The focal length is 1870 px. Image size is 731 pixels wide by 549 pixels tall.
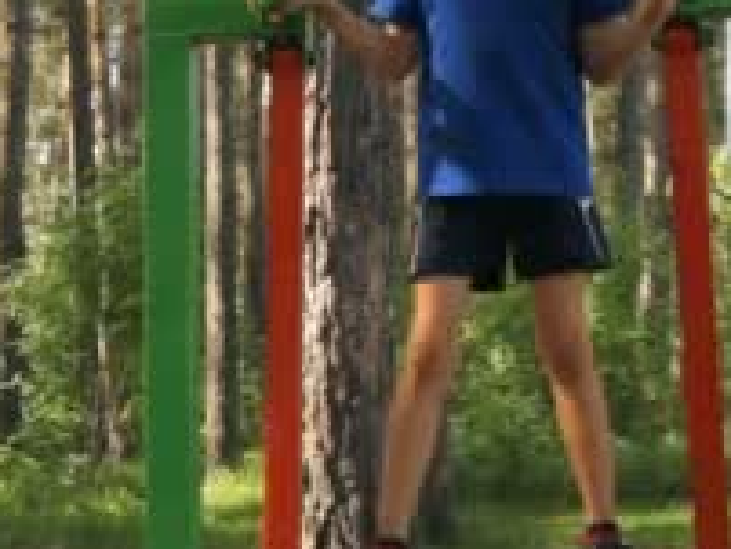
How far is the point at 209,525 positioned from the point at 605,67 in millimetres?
8281

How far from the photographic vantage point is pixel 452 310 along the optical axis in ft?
11.9

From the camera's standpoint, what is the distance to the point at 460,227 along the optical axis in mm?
3621

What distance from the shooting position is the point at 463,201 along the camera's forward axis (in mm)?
3620

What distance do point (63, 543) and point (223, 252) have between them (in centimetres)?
508

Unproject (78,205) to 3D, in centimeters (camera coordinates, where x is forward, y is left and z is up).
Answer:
(1670, 255, 62)

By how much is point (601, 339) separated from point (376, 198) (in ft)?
32.4

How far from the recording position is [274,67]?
3.74 m

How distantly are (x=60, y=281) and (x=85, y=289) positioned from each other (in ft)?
0.92

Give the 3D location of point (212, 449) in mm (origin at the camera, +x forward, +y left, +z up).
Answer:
(15050, 1213, -1383)

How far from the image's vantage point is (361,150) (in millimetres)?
7159

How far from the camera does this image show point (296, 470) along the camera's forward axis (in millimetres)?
3812

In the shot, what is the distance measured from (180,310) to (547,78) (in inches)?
35.1

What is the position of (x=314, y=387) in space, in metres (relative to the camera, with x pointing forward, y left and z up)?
(7.12, 0.19, -0.42)

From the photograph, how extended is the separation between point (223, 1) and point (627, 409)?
13163 millimetres

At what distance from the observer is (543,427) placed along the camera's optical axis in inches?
562

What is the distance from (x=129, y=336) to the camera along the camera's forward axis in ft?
54.4

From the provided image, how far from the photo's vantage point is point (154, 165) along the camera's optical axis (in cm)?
387
